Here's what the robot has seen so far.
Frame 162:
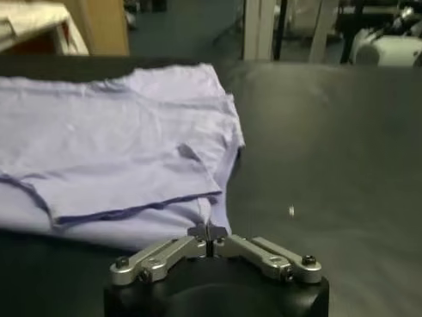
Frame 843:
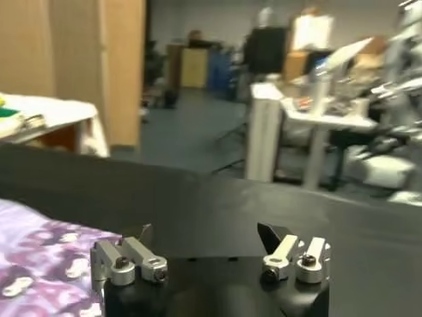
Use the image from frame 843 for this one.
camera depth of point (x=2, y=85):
1969 mm
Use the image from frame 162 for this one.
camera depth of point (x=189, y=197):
271 mm
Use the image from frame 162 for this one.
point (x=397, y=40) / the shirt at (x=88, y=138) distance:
2848 mm
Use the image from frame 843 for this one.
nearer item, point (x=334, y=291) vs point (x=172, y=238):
Point (x=334, y=291)
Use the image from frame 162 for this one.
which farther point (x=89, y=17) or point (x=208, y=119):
Point (x=89, y=17)
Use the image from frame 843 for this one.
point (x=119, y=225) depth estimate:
482 mm
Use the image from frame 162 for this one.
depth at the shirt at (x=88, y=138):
356 mm
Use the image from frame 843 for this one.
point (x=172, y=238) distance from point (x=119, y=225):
98 mm
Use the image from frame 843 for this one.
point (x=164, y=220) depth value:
512 mm
